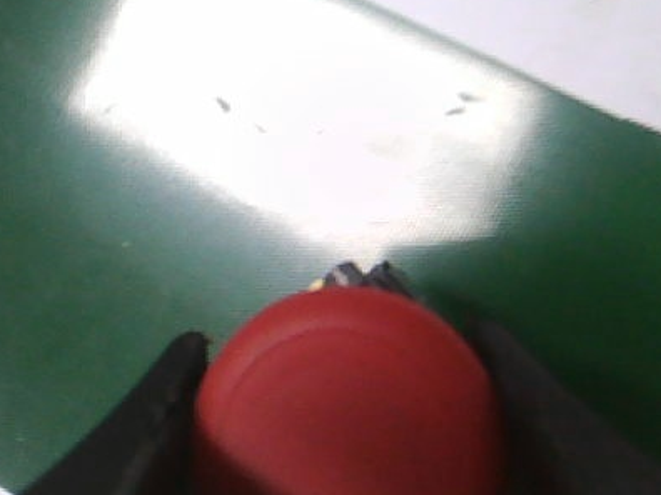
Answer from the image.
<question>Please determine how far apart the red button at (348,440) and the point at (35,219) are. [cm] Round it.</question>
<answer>15 cm</answer>
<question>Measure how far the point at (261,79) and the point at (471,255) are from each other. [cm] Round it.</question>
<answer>7 cm</answer>
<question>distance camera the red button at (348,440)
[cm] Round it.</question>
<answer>9 cm</answer>
